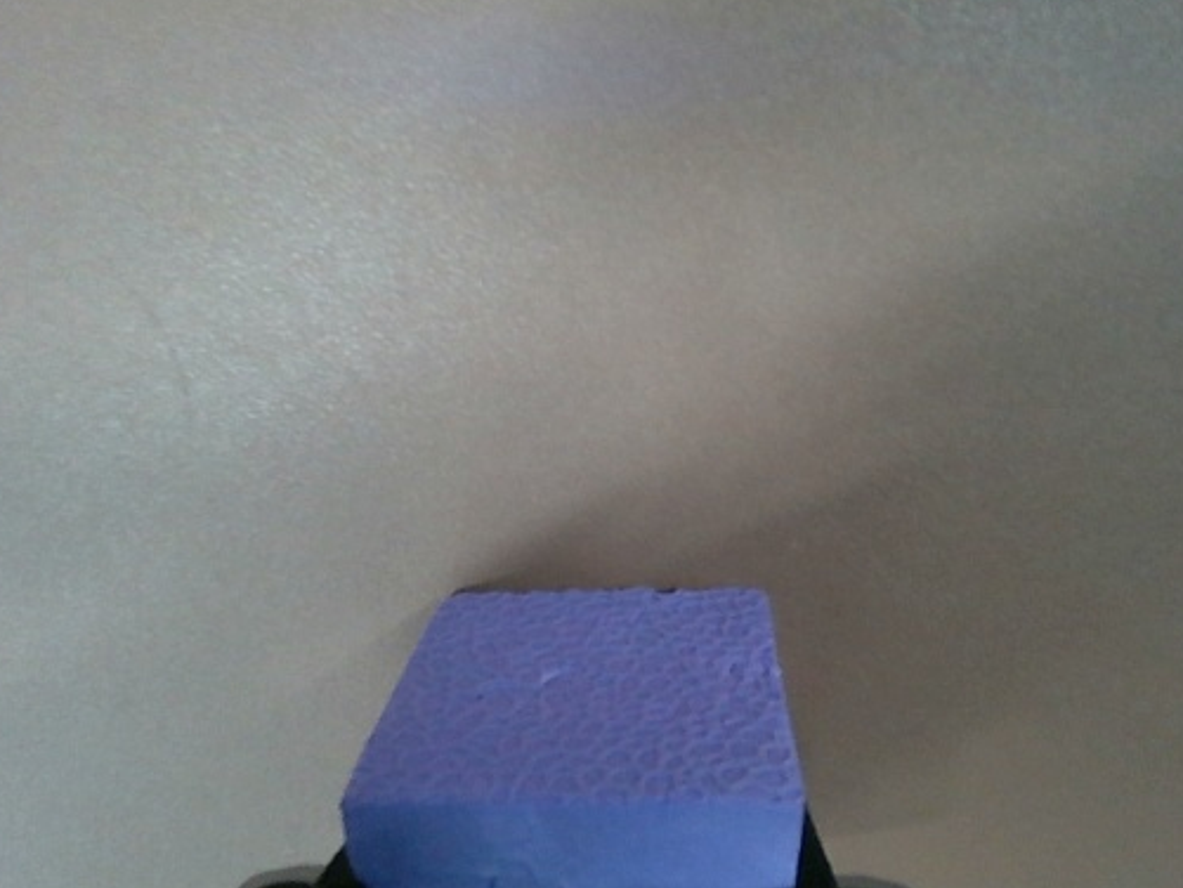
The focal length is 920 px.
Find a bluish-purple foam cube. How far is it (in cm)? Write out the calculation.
Position in the image: (574, 806)
Edge pixels: (346, 829), (801, 823)
Apparent span = √((801 - 346)² + (829 - 823)²) = 455 px
True span ≈ 5.8 cm
Depth = focal length · true span / apparent span = 920 · 5.8 / 455 = 11.7 cm
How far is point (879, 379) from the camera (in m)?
0.15
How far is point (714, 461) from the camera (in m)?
0.16
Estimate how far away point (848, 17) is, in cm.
13.4
